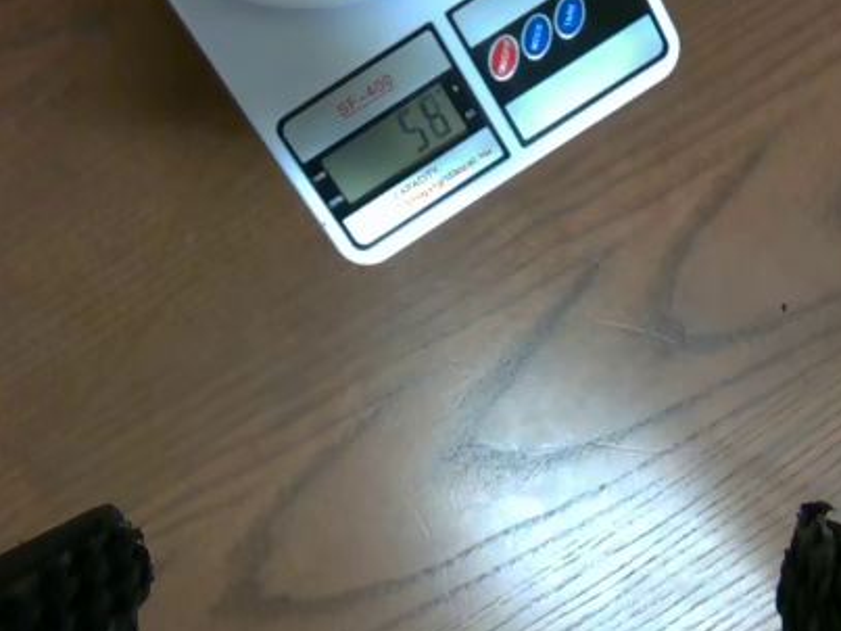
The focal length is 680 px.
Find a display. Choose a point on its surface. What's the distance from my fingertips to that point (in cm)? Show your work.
Where the fingertips would meet: pixel (463, 559), depth ≈ 9.5 cm
Display: pixel (420, 128), depth ≈ 24.8 cm
Ahead = object depth - fingertip depth = 24.8 - 9.5 = 15.3 cm
Right of the fingertips ≈ -1.7 cm
Down from the fingertips ≈ -10.3 cm
Straight-line distance = √(ahead² + right² + down²) = √(15.3² + (-1.7)² + (-10.3)²) = 18.5 cm
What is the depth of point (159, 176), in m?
0.26
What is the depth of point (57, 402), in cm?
26.6
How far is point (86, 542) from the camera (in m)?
0.08
